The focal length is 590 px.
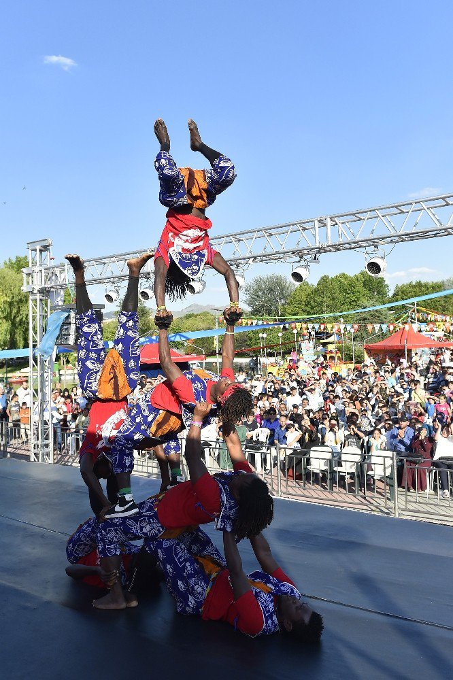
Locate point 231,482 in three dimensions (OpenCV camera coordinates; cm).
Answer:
(2, 70, 289)

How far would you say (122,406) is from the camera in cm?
425

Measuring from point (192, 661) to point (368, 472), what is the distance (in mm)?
4508

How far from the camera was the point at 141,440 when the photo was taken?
3.90 m

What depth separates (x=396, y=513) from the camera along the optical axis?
20.0ft

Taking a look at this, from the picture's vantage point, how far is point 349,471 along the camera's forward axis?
6738 mm

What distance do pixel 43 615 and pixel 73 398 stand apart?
1006 cm

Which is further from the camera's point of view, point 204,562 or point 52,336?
point 52,336

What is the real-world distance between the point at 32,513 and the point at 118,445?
192cm

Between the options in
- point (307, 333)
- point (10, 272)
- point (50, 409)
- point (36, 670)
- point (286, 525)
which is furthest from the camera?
point (10, 272)

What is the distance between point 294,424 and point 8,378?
18.4 metres

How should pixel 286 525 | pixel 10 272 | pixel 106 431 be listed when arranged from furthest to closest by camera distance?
pixel 10 272
pixel 286 525
pixel 106 431

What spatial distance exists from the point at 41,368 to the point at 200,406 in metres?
6.79

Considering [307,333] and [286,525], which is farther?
[307,333]

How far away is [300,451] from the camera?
7629 mm

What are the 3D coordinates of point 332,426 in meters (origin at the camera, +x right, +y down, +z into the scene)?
(1.41, 1.15, 7.92)

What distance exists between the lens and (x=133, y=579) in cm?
338

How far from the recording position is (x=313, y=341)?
2258 centimetres

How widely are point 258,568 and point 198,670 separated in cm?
124

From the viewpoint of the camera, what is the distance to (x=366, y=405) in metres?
10.1

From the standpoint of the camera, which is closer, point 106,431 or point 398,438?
point 106,431

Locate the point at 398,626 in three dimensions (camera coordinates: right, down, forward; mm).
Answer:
(832, 1388, 2873)

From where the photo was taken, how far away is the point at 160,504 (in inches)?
123
